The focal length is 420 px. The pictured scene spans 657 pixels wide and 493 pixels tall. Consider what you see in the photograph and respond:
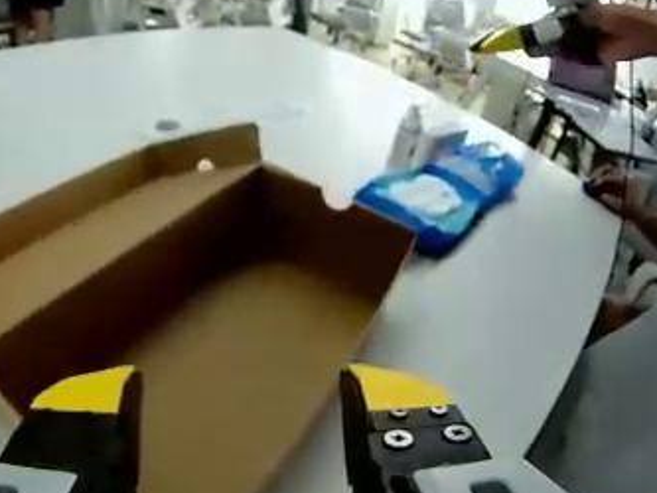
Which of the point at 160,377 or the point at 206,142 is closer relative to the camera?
the point at 160,377

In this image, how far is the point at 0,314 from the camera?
19.1 cm

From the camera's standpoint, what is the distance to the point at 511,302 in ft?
1.439

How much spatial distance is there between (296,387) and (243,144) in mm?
221

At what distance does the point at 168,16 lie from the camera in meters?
2.632

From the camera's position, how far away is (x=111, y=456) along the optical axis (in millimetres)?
68

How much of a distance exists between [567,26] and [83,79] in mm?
785

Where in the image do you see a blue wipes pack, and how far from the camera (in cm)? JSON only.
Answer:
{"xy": [444, 192], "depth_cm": 51.9}

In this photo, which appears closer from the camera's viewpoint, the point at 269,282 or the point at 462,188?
the point at 269,282

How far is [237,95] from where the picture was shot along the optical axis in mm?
706

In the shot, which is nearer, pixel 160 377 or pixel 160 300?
pixel 160 377

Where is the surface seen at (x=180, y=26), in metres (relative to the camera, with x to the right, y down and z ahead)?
(-0.956, -1.472, 2.394)

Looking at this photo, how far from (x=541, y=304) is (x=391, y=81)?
725mm

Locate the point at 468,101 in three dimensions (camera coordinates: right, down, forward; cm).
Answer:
(123.1, -116.8, 326.5)

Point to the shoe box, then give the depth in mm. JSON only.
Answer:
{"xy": [192, 310], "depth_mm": 330}

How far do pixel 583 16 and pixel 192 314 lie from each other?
19.84 inches

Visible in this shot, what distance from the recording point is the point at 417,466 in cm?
7.1

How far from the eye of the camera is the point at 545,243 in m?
0.551

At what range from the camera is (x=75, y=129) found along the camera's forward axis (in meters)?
0.499
